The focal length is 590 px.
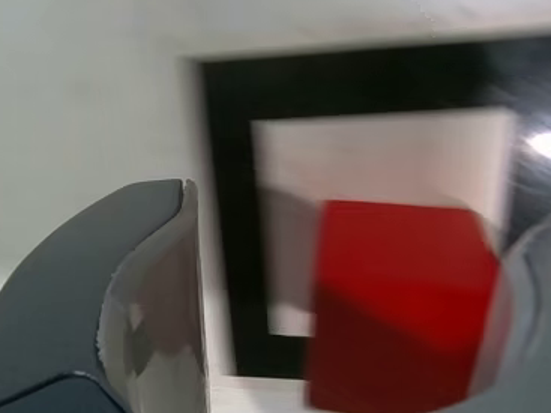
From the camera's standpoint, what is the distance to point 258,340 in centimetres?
19.2

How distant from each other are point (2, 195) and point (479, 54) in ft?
0.464

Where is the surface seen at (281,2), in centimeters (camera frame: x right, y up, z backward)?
(0.1, 4.9, -14.6)

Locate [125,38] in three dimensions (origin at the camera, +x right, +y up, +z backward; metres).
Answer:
(-0.040, 0.044, -0.153)

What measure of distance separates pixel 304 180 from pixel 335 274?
4.0 centimetres

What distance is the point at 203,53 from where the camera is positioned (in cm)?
15.3

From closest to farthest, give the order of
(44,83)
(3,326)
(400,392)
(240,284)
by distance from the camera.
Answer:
(3,326) → (400,392) → (44,83) → (240,284)

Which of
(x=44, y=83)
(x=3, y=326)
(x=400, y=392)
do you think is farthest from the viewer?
(x=44, y=83)

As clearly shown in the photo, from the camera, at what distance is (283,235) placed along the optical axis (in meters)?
0.174

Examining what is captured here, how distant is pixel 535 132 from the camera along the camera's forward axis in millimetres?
155

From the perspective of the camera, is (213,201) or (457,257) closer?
(457,257)

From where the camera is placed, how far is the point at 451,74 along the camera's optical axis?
15.1 cm

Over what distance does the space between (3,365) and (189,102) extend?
0.333ft

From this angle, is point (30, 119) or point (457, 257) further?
point (30, 119)

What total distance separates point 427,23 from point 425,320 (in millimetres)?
69

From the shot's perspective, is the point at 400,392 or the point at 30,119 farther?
the point at 30,119

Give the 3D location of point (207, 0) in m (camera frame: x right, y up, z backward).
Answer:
(-0.017, 0.051, -0.148)

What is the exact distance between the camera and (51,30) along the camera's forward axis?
0.154m

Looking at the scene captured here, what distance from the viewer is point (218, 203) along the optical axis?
17.2cm

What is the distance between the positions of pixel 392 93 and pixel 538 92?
0.109 feet

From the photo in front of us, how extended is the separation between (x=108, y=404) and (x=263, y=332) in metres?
0.126

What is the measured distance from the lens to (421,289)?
130 millimetres

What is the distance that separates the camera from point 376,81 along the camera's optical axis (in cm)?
15.3
